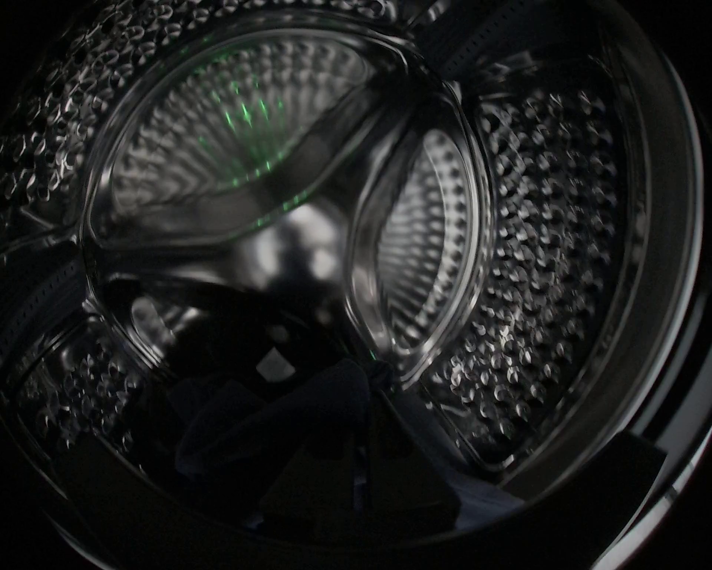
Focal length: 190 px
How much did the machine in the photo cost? Can't tell from the photo.
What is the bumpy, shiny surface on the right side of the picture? It looks like the dimpled metal inside wall of a washing machine drum.
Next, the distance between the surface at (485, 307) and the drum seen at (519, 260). 7.7 centimetres.
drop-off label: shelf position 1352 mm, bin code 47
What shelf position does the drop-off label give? 1352 mm
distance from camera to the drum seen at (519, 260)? 18.7 centimetres.
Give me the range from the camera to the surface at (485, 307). 23.0 centimetres.
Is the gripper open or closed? It's too dark at the bottom of the picture to tell whether the gripper is open or closed.
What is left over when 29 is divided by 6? 5
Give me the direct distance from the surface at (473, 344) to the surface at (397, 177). 22.8 centimetres.
